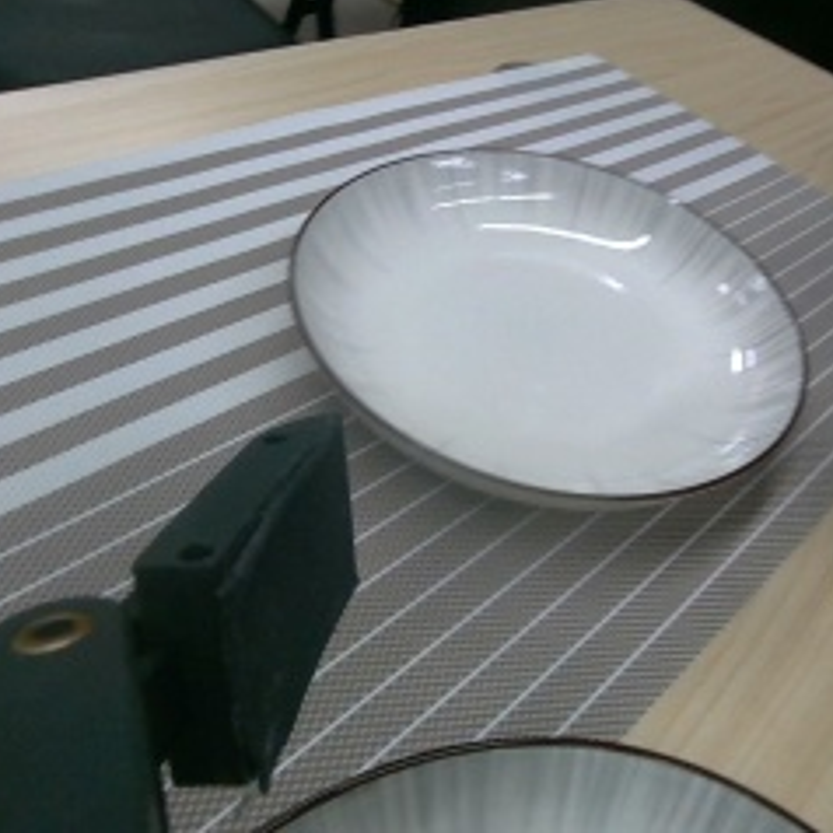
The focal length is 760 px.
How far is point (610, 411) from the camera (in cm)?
26.7
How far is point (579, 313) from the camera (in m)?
0.301
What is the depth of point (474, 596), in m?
0.213
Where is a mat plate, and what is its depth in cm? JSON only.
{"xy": [544, 316], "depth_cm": 29.5}
